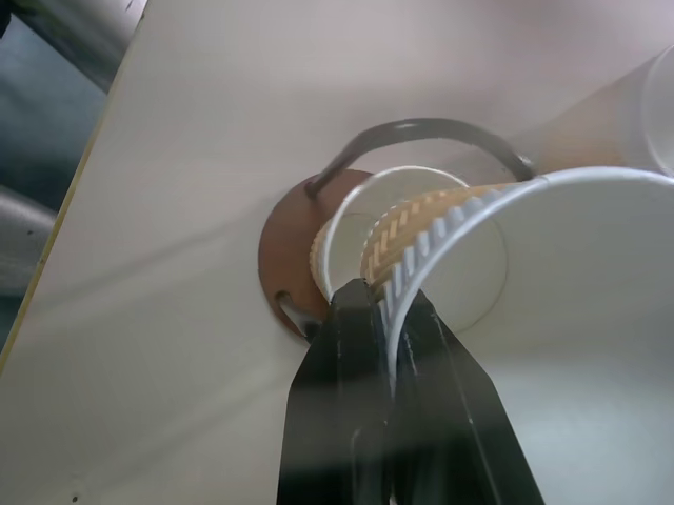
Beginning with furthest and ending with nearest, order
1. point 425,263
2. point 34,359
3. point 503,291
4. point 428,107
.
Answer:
point 428,107 → point 34,359 → point 503,291 → point 425,263

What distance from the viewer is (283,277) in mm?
236

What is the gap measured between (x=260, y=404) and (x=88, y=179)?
0.154 meters

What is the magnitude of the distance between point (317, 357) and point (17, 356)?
214 mm

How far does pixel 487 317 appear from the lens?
0.138 meters

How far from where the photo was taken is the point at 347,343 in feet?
0.213

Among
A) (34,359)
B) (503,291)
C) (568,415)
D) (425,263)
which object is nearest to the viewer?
(425,263)

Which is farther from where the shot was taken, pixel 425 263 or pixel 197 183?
pixel 197 183

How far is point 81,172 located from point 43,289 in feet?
0.211

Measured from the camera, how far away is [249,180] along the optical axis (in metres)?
0.237

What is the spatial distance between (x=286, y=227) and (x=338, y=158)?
2.03 inches

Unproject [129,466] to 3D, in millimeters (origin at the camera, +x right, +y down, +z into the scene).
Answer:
(-107, 114, 217)

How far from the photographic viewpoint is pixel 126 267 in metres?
0.221

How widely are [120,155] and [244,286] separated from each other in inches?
3.84

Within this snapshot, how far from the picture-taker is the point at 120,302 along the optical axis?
0.219 metres

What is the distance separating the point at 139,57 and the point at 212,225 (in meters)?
0.101

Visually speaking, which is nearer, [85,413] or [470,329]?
[470,329]

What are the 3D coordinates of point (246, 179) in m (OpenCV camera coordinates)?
(-0.048, -0.041, 0.236)

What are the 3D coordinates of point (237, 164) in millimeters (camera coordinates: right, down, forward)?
(-53, -50, 236)

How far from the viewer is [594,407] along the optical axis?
10.5 cm

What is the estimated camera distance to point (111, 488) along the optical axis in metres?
0.215

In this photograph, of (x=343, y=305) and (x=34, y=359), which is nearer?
(x=343, y=305)

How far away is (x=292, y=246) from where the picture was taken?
0.237m
